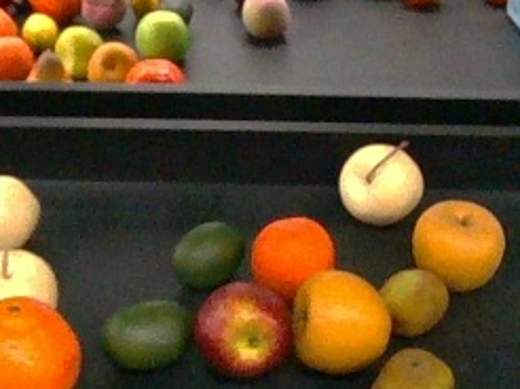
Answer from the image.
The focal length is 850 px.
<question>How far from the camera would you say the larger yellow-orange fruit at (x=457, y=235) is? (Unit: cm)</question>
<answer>79.8 centimetres</answer>
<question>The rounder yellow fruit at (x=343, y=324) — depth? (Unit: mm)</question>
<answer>684 millimetres</answer>
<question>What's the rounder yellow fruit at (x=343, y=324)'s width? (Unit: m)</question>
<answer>0.081 metres</answer>
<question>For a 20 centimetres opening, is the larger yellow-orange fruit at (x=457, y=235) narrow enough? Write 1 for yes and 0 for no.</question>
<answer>1</answer>
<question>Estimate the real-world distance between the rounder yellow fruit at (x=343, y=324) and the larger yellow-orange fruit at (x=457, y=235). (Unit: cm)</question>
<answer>18.2 centimetres</answer>
